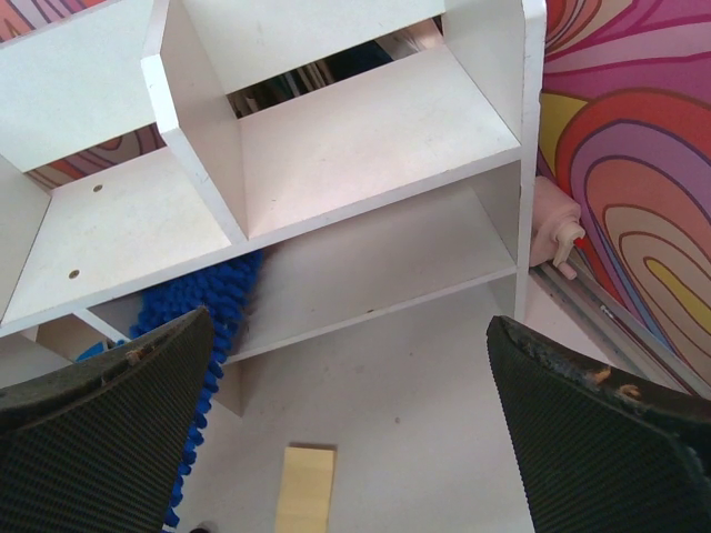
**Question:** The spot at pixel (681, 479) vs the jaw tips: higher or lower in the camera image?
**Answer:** The spot at pixel (681, 479) is lower in the camera image.

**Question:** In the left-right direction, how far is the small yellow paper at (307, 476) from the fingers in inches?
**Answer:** The lateral offset of the small yellow paper from the gripper fingertips is 1.8 inches to the left.

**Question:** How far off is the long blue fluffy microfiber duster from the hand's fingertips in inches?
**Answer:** Distance from the claw tips to the long blue fluffy microfiber duster is estimated at 9.1 inches.

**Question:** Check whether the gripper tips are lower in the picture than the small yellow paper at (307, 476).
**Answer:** No.

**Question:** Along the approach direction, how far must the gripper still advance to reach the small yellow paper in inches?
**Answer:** Ignoring sideways offset, the small yellow paper is ahead of the fingertips along the tool axis by 1.4 inches.

